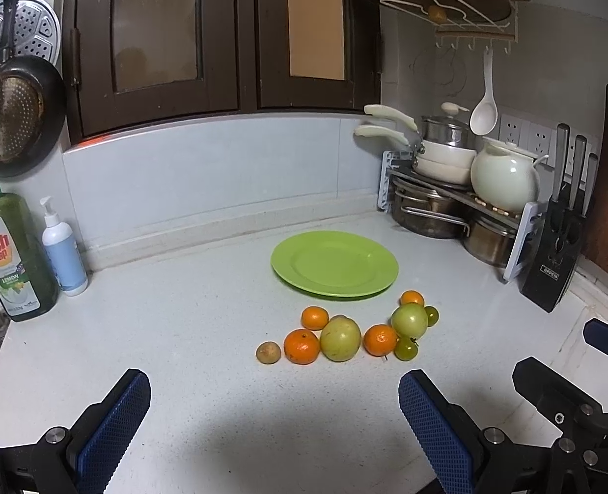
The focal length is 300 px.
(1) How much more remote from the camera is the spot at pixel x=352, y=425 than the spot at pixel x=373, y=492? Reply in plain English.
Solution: The spot at pixel x=352, y=425 sits deeper in the scene than the spot at pixel x=373, y=492, by 6.8 cm.
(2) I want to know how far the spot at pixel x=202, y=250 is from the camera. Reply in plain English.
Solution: The distance from the camera to the spot at pixel x=202, y=250 comes out to 58.8 cm.
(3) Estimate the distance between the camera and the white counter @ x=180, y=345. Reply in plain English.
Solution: Measured from the camera, the white counter @ x=180, y=345 is 35.1 cm away.
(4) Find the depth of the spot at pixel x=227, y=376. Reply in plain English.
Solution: The estimated depth of the spot at pixel x=227, y=376 from the camera is 31.2 cm.
